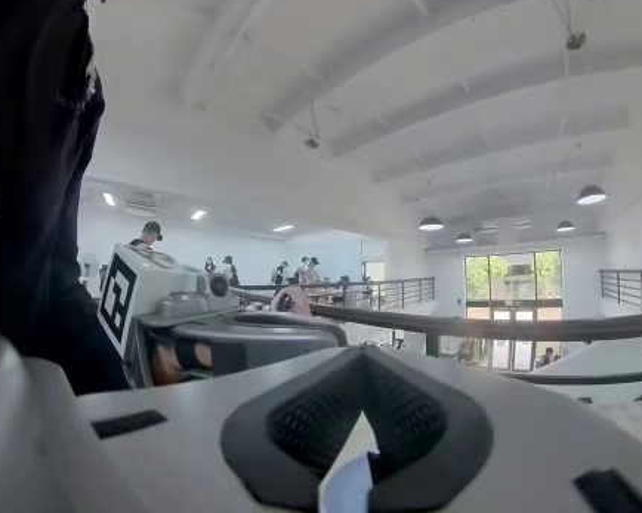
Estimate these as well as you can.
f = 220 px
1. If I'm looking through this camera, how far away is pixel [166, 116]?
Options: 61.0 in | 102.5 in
102.5 in
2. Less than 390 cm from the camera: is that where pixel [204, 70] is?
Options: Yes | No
Yes
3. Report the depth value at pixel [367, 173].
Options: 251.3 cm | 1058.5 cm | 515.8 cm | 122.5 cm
515.8 cm
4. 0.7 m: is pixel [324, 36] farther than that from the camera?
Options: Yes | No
Yes
